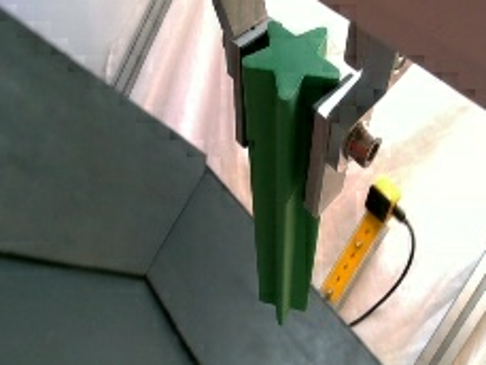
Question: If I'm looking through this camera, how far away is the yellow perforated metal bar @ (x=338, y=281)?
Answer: 58 centimetres

